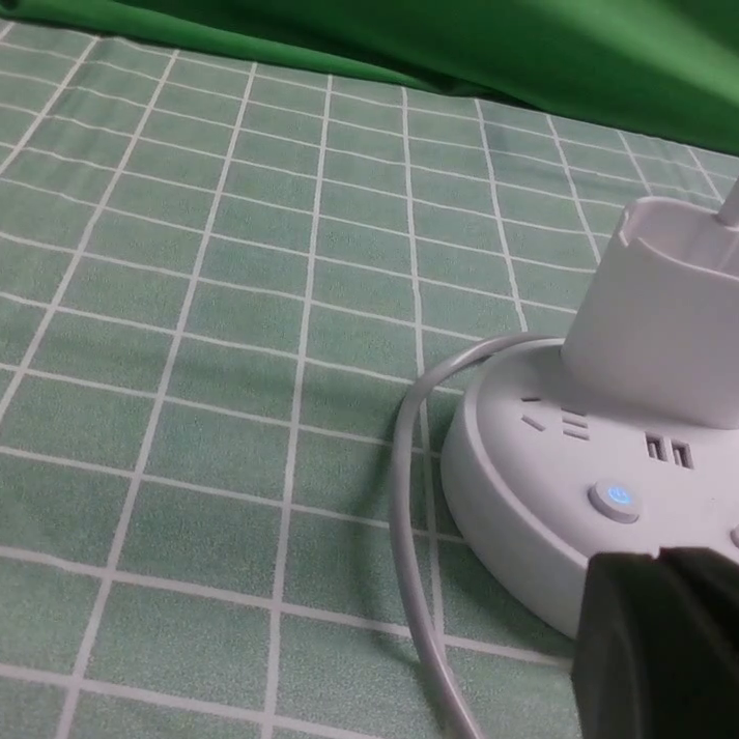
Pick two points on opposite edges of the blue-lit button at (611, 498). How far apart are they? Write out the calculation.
Actual size ≈ 1.6 cm
Endpoints: (590, 488), (640, 513)
Size in pixels = sqrt((640 - 590)^2 + (513 - 488)^2) = 56 px
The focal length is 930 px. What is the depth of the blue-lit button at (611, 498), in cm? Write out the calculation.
Depth = focal length * actual size / size in pixels = 930 * 1.6 / 56 = 26.6 cm
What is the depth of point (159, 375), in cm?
34.4
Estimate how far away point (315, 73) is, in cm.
60.0
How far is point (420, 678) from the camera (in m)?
0.264
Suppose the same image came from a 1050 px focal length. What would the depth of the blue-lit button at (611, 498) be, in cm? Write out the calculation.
Depth = focal length * actual size / size in pixels = 1050 * 1.6 / 56 = 30.0 cm
